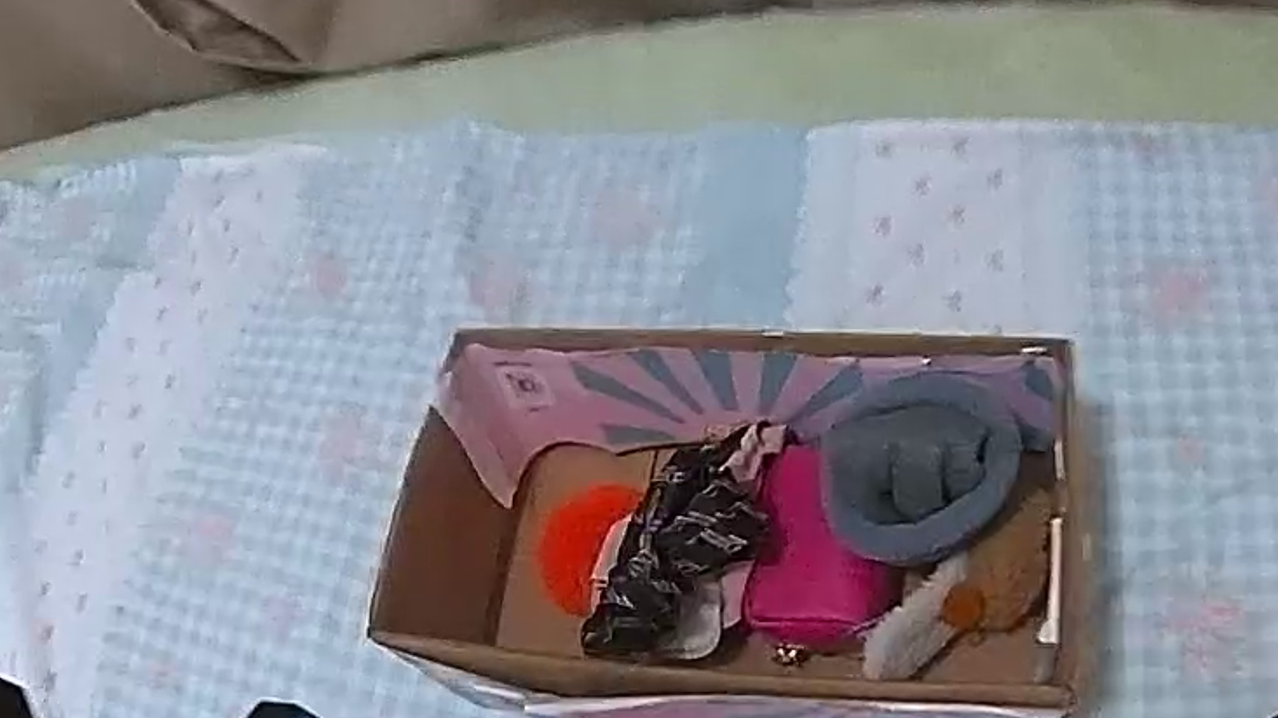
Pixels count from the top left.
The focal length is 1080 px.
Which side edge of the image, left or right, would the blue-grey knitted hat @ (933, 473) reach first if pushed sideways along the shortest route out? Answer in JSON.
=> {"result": "right"}
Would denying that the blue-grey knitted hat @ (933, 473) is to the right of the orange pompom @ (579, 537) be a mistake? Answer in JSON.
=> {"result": "yes"}
